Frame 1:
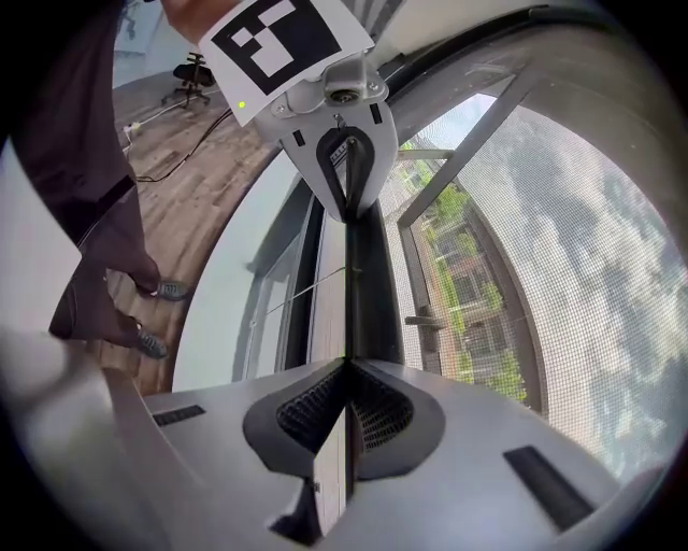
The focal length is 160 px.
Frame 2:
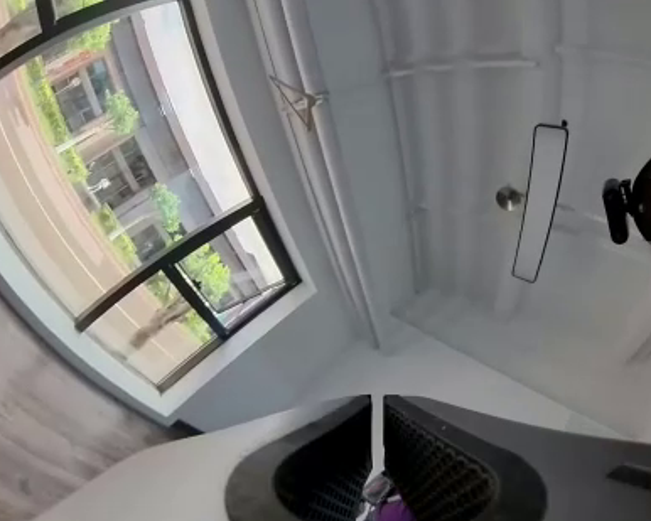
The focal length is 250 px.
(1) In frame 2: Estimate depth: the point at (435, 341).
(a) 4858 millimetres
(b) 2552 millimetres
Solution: (b)
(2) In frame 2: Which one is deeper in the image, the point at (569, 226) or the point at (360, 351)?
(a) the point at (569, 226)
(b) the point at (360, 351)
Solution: (b)
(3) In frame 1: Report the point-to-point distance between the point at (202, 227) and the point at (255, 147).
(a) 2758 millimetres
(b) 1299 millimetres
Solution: (b)
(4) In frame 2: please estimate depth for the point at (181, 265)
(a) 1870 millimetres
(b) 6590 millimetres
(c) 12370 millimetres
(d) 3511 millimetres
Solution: (a)
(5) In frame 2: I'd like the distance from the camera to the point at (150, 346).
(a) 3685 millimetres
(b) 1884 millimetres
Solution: (b)
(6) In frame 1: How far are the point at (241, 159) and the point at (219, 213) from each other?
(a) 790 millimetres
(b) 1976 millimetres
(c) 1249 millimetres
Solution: (a)
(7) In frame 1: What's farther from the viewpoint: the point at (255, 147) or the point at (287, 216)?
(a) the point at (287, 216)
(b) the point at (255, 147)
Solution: (b)
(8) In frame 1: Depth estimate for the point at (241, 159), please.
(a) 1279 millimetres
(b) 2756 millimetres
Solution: (a)
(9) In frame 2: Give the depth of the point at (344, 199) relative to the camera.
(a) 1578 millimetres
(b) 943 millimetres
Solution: (a)
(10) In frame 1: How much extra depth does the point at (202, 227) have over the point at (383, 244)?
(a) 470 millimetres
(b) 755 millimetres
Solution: (b)
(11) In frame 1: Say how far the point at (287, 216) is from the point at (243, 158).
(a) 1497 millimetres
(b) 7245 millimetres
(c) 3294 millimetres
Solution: (a)
